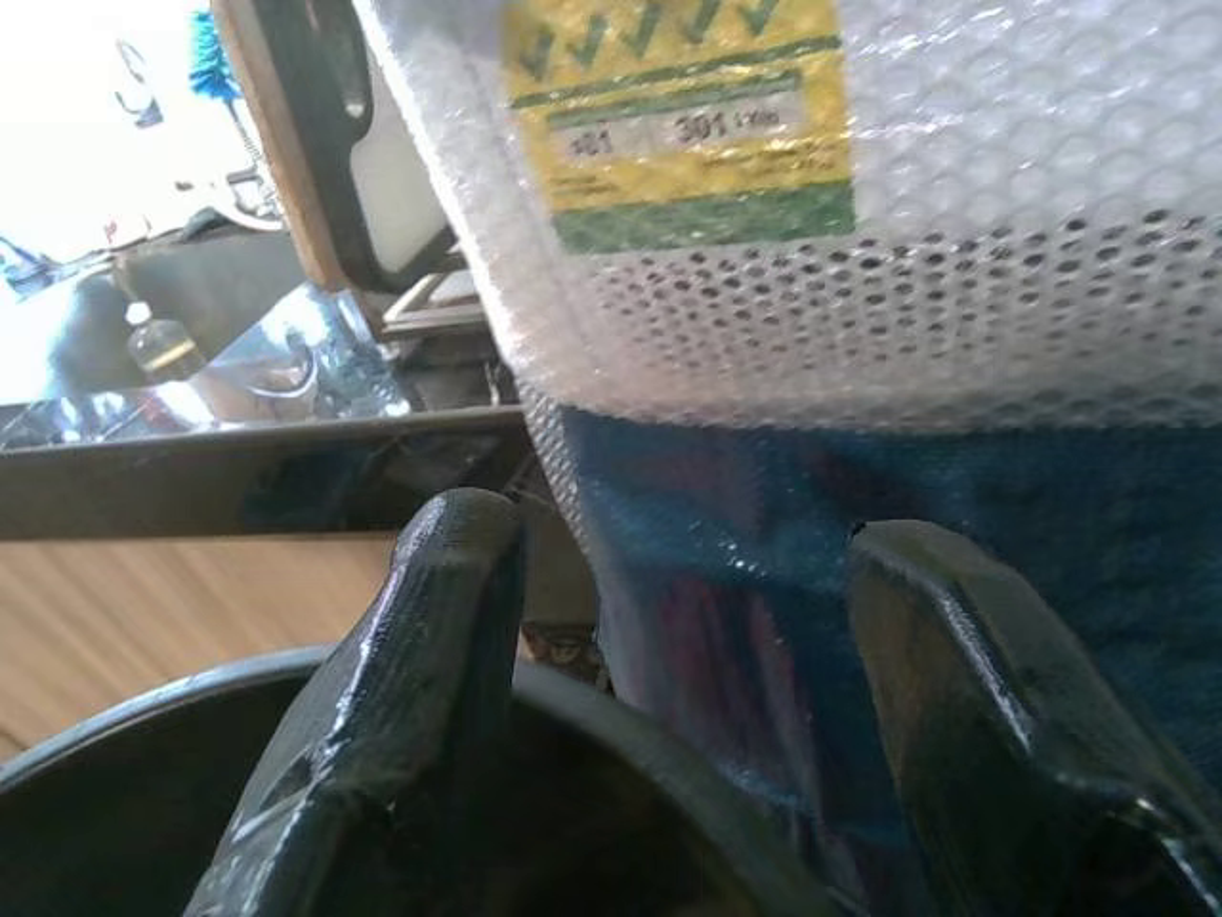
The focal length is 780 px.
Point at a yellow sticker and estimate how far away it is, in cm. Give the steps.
Location: (684, 123)
Endpoints: (524, 128), (846, 107)
Span in pixels = sqrt((846 - 524)^2 + (128 - 107)^2) = 323 px
Real span ≈ 7.7 cm
Distance = focal length * real span / span in pixels = 780 * 7.7 / 323 = 18.6 cm
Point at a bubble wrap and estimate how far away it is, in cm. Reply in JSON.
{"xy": [1020, 277], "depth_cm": 18.0}
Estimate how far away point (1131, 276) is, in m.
0.173
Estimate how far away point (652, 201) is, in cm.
19.5
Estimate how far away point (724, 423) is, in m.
0.244
